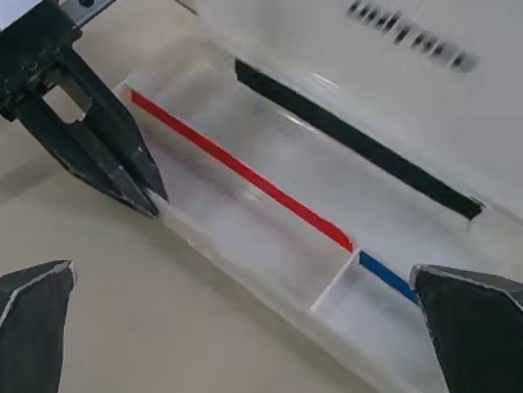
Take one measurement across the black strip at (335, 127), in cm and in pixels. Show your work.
Physical span ≈ 14.1 cm
Opposite edges: (235, 67), (477, 214)
Span in pixels = sqrt((477 - 235)^2 + (214 - 67)^2) = 283 px
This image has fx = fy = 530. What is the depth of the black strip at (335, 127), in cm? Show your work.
Distance = focal length * physical span / span in pixels = 530 * 14.1 / 283 = 26.4 cm
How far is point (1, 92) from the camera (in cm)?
19.6
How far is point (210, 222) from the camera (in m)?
0.235
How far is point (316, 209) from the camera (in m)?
0.248
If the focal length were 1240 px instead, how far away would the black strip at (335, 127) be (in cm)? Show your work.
Distance = focal length * physical span / span in pixels = 1240 * 14.1 / 283 = 61.8 cm
